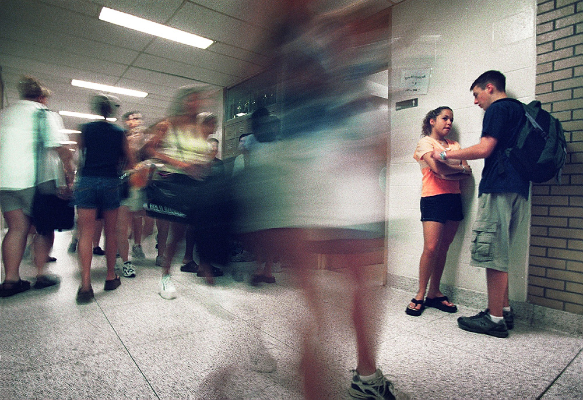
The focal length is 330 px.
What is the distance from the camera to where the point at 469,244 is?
8.65 ft

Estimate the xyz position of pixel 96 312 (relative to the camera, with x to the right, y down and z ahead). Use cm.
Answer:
(-134, 77, 225)

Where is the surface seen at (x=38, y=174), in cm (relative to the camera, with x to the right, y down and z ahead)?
(-201, -20, 260)

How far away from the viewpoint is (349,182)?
1073 mm

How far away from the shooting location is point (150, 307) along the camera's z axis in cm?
238

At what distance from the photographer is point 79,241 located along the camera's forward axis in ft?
8.21

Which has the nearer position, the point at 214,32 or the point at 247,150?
the point at 247,150

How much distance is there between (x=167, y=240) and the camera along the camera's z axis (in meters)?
3.98

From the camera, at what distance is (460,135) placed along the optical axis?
2.71 metres

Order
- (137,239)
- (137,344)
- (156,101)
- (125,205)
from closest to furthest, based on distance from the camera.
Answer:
(137,344), (125,205), (137,239), (156,101)

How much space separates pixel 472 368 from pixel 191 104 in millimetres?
2081

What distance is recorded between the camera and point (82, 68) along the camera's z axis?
5770 mm

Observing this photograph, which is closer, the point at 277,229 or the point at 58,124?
the point at 277,229

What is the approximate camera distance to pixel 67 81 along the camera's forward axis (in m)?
6.40

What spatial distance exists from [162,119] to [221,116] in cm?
560

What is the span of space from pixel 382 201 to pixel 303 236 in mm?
348

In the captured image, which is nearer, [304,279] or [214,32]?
[304,279]

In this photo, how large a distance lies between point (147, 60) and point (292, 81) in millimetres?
5359

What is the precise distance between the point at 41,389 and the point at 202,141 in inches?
54.3

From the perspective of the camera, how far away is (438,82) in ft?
9.31

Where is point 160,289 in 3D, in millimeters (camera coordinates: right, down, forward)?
(-992, 677, 2479)

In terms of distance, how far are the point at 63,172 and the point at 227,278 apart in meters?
1.73

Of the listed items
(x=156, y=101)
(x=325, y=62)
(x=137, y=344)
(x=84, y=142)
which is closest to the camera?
(x=325, y=62)
